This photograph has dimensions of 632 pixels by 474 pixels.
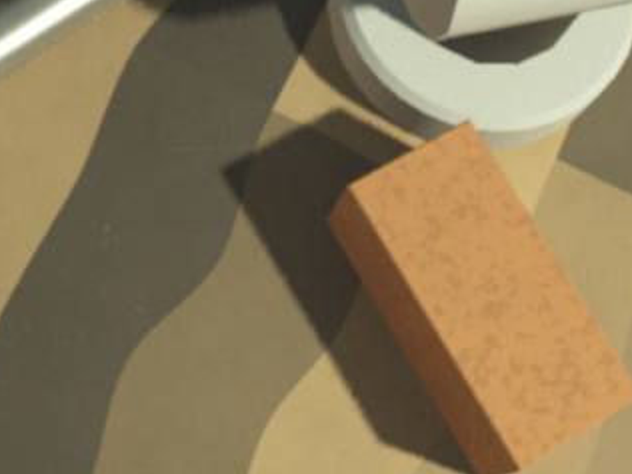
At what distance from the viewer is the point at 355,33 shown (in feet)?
2.023

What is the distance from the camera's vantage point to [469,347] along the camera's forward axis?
0.566 meters

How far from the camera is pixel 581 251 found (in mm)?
643

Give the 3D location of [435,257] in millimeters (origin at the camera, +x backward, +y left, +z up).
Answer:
(-572, -45, -7)

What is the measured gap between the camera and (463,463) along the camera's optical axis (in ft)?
2.021

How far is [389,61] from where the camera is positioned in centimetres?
61.3

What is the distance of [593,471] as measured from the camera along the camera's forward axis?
62.2cm

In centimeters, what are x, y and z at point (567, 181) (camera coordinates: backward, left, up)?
(-64.9, -10.7, 2.4)

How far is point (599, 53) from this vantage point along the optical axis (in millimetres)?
626

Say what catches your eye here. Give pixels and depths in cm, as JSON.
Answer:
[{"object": "box", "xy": [479, 303], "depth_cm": 57.0}]

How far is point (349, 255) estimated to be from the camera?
0.625 m
